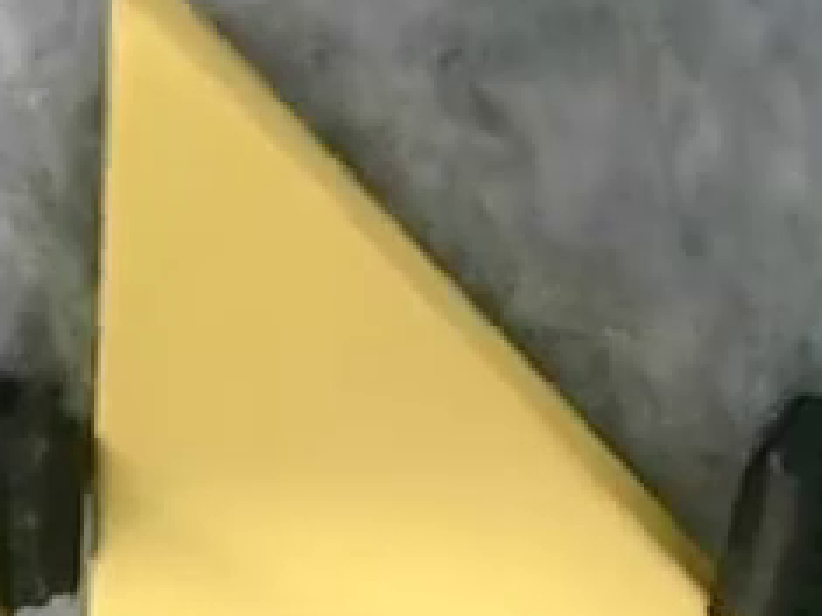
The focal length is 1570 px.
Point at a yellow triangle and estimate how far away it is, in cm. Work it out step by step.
Position in the image: (390, 586)
Opposite edges: (98, 479), (650, 503)
Span in pixels = sqrt((650 - 98)^2 + (503 - 479)^2) = 553 px
Physical span: about 4.0 cm
Distance = focal length * physical span / span in pixels = 1570 * 4.0 / 553 = 11.4 cm
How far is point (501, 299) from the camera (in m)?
0.11
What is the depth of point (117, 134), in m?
0.10
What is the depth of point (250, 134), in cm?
10.1
